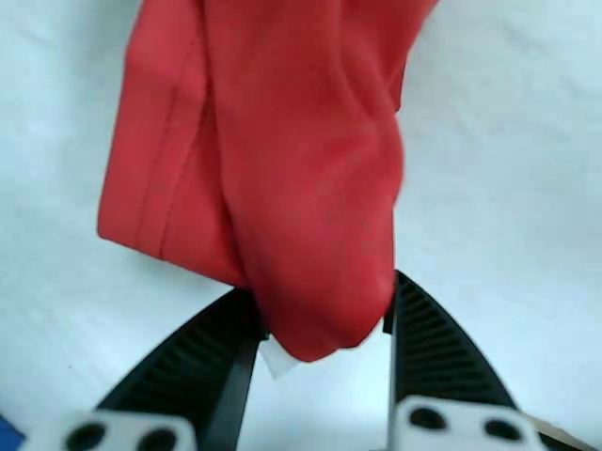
Q1. Could you estimate how far the point at (44, 385) is from the camera? A rough figure will do.
A1. 188mm

Q2. What's the distance to the point at (568, 89) from the camera position? A rough figure will do.
A2. 138mm

Q3. delta depth the point at (370, 401) vs the point at (590, 69)? A rough figure will do.
A3. 54mm

Q4. If I'm looking through this camera, how far away is the point at (595, 420)? A rough figure will do.
A4. 192mm

